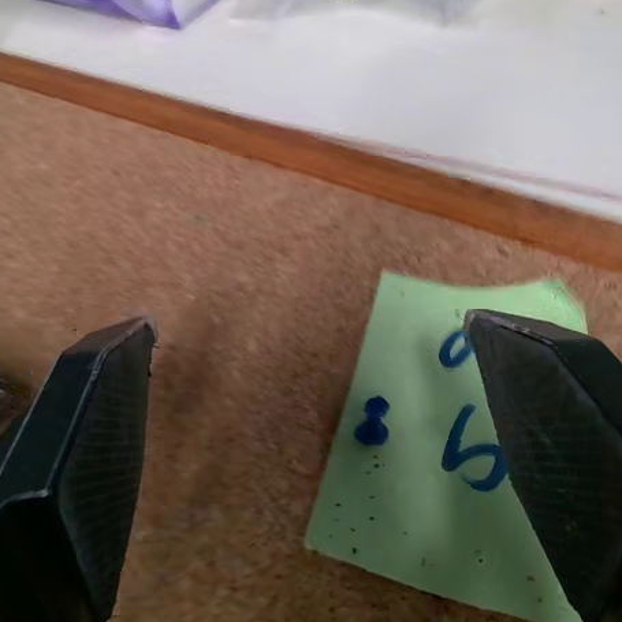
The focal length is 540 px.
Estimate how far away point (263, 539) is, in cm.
11.5
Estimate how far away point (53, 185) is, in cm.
20.2
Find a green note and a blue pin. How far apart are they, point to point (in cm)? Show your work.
Green note: at (393, 514), depth ≈ 11.4 cm
Blue pin: at (371, 432), depth ≈ 12.5 cm
Difference in the image plane ≈ 1.5 cm
Depth difference = 12.5 - 11.4 = 1.1 cm
Total distance = √(difference in the image plane² + depth difference²) = √(1.5² + 1.1²) = 1.9 cm
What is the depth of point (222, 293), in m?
0.159
